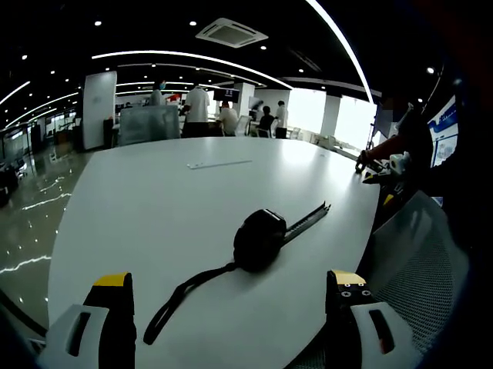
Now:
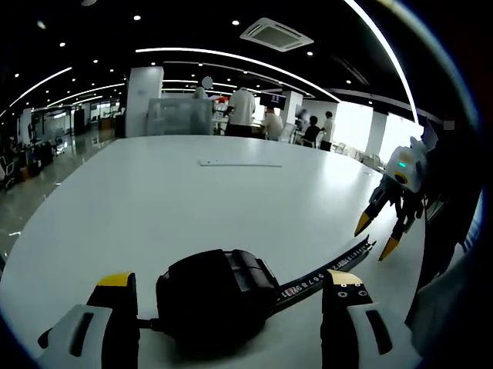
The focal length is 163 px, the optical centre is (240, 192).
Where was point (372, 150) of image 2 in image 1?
[327, 131]
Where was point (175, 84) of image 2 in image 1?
[128, 87]
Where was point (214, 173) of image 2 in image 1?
[208, 173]
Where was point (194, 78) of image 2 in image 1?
[147, 79]
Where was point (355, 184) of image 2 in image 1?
[314, 165]
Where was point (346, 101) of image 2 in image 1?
[298, 87]
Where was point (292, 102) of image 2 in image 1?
[244, 94]
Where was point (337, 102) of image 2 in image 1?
[290, 89]
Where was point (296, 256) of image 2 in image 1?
[284, 217]
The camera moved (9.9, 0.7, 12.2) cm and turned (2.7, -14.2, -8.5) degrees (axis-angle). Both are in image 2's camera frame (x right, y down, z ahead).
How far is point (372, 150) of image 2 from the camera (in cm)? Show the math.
In image 1: (327, 131)
Lens distortion: too large to triangulate
Depth ≈ 376.7 cm
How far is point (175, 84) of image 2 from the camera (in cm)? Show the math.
In image 1: (128, 87)
Lens distortion: too large to triangulate
Depth ≈ 455.5 cm
